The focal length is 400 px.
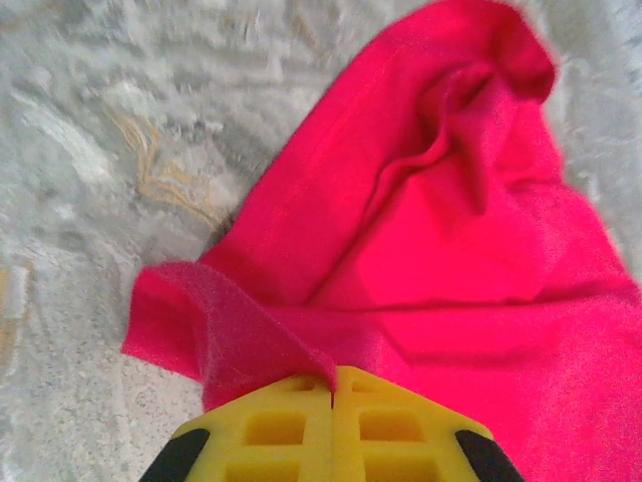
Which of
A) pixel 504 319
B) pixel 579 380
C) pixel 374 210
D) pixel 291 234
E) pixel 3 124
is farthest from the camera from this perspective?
pixel 579 380

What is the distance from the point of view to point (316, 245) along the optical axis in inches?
7.92

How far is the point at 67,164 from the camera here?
0.149 m

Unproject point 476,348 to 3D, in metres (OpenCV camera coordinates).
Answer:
(0.097, 0.069, 0.251)

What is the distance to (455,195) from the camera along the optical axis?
0.207 metres

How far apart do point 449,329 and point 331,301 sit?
0.084 m

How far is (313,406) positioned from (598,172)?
36.4cm

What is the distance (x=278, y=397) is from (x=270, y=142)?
138mm

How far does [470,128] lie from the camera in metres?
0.205

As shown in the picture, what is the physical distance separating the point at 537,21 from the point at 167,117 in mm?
268

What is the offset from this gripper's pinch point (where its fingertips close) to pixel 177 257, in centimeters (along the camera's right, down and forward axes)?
(-6.6, -2.8, 7.8)

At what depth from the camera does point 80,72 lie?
14.8 cm

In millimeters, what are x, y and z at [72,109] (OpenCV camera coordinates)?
(-96, -50, 148)

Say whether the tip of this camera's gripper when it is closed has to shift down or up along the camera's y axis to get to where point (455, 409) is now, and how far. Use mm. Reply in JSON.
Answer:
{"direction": "down", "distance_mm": 70}

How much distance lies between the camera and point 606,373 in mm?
319

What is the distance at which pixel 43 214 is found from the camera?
146 millimetres

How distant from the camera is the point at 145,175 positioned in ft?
0.532

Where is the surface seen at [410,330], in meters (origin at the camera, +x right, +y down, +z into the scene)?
(0.049, 0.051, 0.227)

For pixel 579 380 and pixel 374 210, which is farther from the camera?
pixel 579 380

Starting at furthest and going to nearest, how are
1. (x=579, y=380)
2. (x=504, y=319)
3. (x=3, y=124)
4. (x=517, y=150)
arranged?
(x=579, y=380) → (x=504, y=319) → (x=517, y=150) → (x=3, y=124)

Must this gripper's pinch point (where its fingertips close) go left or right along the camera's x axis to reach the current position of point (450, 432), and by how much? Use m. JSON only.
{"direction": "right", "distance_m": 0.019}

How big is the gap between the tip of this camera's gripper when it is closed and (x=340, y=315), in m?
0.109

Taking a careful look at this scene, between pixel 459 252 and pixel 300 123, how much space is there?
118mm

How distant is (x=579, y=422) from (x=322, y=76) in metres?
0.321

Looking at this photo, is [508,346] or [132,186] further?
[508,346]

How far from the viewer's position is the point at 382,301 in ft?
0.716
